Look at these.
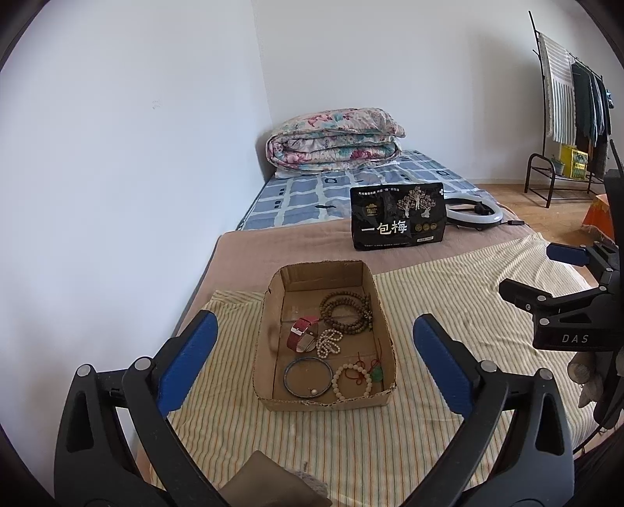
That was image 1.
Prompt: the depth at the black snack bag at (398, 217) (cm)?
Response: Estimated at 54.1 cm.

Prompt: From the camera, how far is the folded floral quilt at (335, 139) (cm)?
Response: Approximately 116.5 cm.

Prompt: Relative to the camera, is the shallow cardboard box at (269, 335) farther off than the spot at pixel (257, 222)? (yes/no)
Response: No.

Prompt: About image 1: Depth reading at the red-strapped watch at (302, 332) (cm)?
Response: It's 32.3 cm away.

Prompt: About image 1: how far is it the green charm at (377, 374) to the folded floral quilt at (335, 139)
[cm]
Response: Straight line: 114.1 cm.

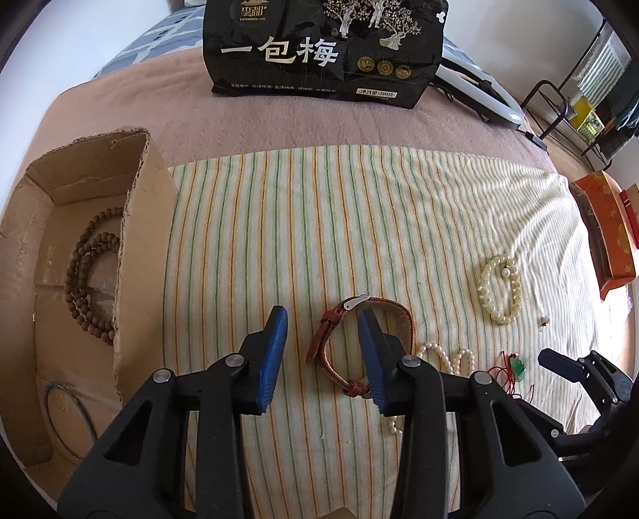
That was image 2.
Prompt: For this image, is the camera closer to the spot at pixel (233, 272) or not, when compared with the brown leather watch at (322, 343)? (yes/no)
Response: No.

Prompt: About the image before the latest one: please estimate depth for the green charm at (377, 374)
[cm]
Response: 29.4 cm, roughly.

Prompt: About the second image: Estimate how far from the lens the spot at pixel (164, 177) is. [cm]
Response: That's 12.9 cm.

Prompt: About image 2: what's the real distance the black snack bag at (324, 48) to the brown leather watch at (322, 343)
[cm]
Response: 24.8 cm

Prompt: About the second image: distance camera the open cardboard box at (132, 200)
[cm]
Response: Somewhere near 8.7 cm.

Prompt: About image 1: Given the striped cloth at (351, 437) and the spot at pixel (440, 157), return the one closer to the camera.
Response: Going with the striped cloth at (351, 437).

